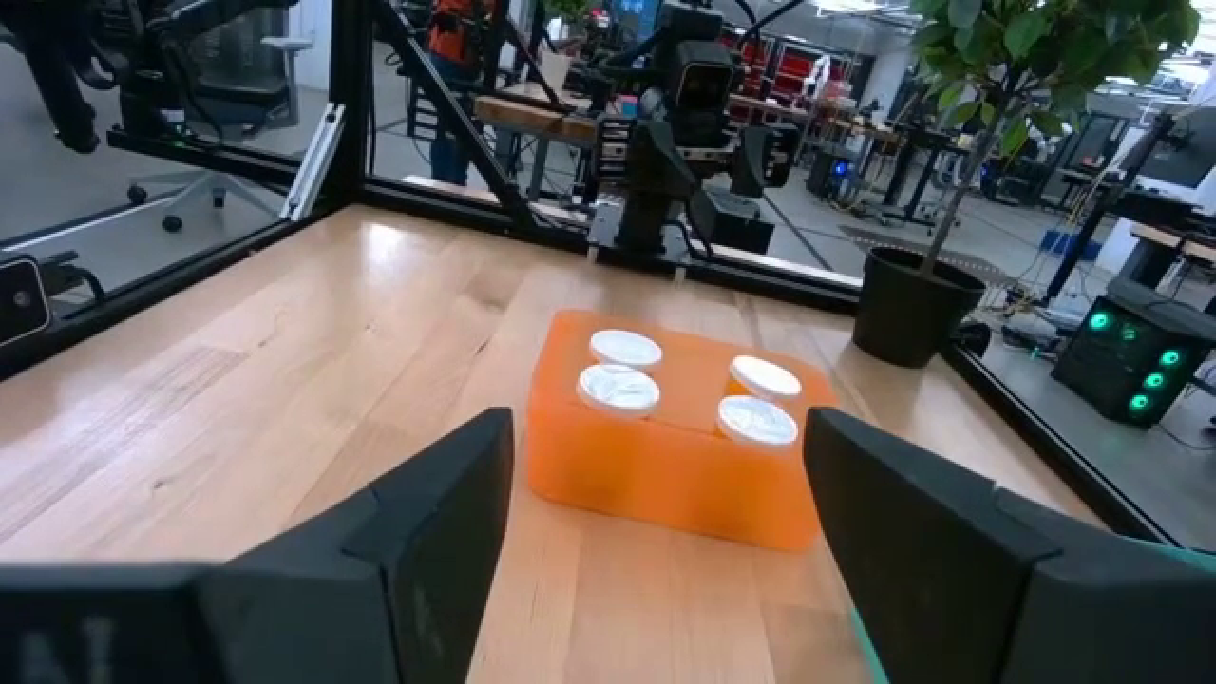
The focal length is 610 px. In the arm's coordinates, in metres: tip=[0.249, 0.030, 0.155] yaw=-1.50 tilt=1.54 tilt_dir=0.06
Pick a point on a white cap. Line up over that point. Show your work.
White cap: pixel (618, 390)
Where the gripper would land: below the image
Offset right in the image ≈ 0.013 m
Offset up in the image ≈ 0.200 m
Image right, in the arm's axes = (cos(yaw), sin(yaw)) = (cos(-1.50), sin(-1.50)) = (0.071, -0.997)
Image up, in the arm's axes = (-sin(yaw), cos(yaw)) = (0.997, 0.071)
Move = offset right · image right + offset up · image up = 0.013 · (0.071, -0.997) + 0.200 · (0.997, 0.071) = (0.200, 0.001) m
Goal = tip + move = (0.249, 0.030) + (0.200, 0.001) = (0.449, 0.031) m
Distance to move = √(0.200² + 0.001²) = 0.200 m
Lined up already (within 0.02 m)? 0.200 ≥ 0.02, so no
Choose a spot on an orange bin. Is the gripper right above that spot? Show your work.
Orange bin: pixel (656, 468)
Where the gripper would land: below the image
Offset right in the image ≈ 0.040 m
Offset up in the image ≈ 0.180 m
Image right, in the arm's axes = (cos(yaw), sin(yaw)) = (cos(-1.50), sin(-1.50)) = (0.071, -0.997)
Image up, in the arm's axes = (-sin(yaw), cos(yaw)) = (0.997, 0.071)
Move = offset right · image right + offset up · image up = 0.040 · (0.071, -0.997) + 0.180 · (0.997, 0.071) = (0.182, -0.027) m
Goal = tip + move = (0.249, 0.030) + (0.182, -0.027) = (0.431, 0.003) m
Distance to move = √(0.182² + (-0.027)²) = 0.184 m
Lined up (within 0.02 m)? 0.184 ≥ 0.02, so no
